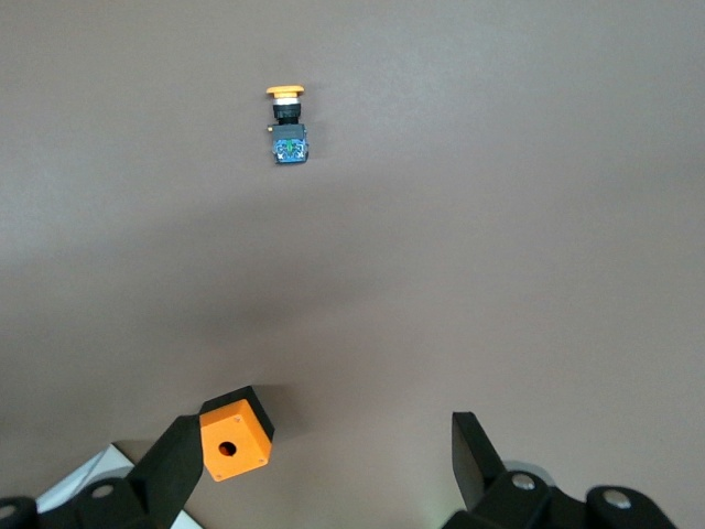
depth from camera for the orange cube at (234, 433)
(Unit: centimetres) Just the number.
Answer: 50.3
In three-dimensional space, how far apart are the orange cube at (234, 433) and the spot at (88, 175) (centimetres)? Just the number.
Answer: 33.9
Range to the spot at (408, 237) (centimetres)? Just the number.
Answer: 50.4
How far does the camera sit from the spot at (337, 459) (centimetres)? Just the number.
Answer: 59.2
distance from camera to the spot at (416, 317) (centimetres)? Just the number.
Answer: 53.4
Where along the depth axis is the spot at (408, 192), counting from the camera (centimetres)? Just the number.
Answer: 48.9
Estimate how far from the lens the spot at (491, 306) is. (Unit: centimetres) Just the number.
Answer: 53.2
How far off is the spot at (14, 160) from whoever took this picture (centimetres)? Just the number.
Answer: 46.8
